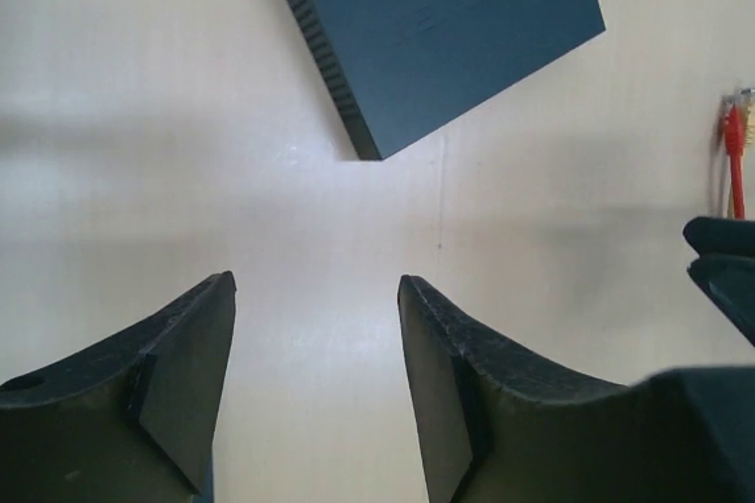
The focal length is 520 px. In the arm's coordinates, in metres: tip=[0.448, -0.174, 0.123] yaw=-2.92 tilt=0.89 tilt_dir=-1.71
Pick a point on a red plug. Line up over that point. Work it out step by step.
Red plug: pixel (733, 127)
Spot straight below the gripper: (238, 248)
Gap right in the image ≈ 0.349 m
Gap up in the image ≈ 0.068 m
Image right, in the arm's axes = (cos(yaw), sin(yaw)) = (cos(-2.92), sin(-2.92)) = (-0.976, -0.220)
Image up, in the arm's axes = (-sin(yaw), cos(yaw)) = (0.220, -0.976)
Move = gap right × image right + gap up × image up = 0.349 × (-0.976, -0.220) + 0.068 × (0.220, -0.976) = (-0.326, -0.143) m
Goal = tip + move = (0.448, -0.174) + (-0.326, -0.143) = (0.122, -0.317) m
Length of the move = √((-0.326)² + (-0.143)²) = 0.356 m
Lined up before moving (within 0.02 m)? 0.356 ≥ 0.02, so no
